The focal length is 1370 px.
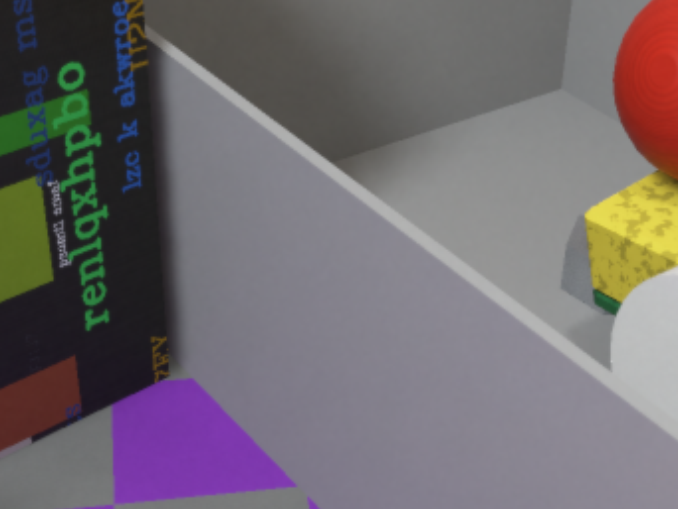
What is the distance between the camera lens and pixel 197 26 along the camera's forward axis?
0.52 m

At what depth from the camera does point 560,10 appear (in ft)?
2.08

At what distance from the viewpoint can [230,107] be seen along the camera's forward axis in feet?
1.28

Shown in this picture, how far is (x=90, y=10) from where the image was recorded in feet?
1.27

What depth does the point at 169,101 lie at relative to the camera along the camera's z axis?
42.2cm

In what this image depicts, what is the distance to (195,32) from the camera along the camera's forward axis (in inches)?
20.61

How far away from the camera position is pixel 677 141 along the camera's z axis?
0.40m

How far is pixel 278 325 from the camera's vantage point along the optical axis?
407 mm
